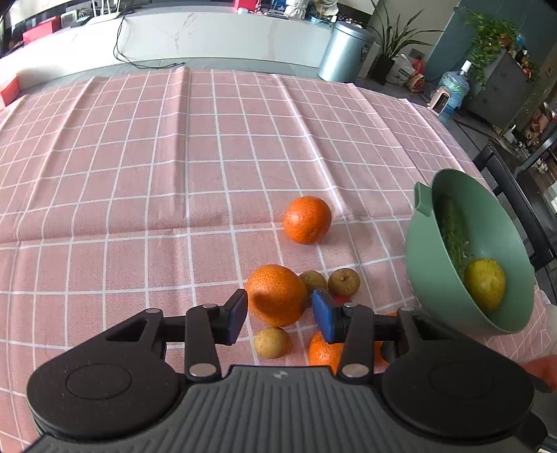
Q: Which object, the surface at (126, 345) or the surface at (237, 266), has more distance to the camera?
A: surface at (237, 266)
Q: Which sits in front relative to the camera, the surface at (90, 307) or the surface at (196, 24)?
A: surface at (90, 307)
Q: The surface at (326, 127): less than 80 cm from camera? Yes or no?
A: yes
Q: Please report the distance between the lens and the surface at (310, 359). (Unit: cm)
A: 16.6
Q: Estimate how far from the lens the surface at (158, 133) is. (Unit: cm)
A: 27.3
